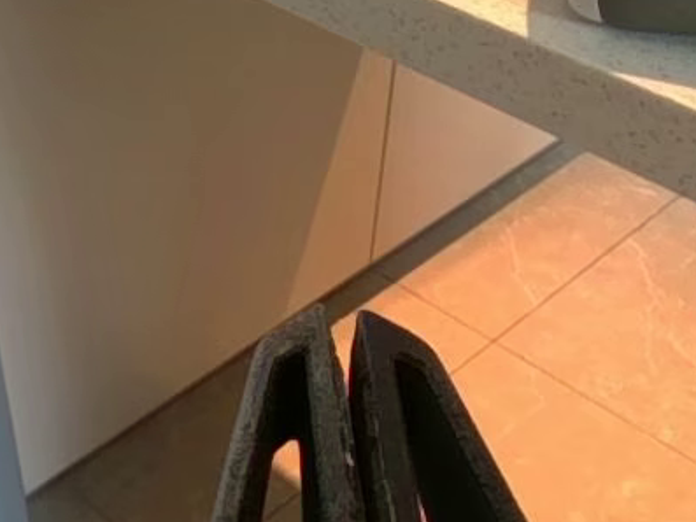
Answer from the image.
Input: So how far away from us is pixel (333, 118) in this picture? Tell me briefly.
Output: Its depth is about 1.33 m.
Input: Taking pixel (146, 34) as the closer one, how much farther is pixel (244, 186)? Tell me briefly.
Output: It's 0.22 m deeper.
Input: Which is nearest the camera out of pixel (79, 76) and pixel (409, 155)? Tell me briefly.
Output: Pixel (79, 76) is nearer the lens.
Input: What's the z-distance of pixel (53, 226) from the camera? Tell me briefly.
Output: Around 1.05 m.
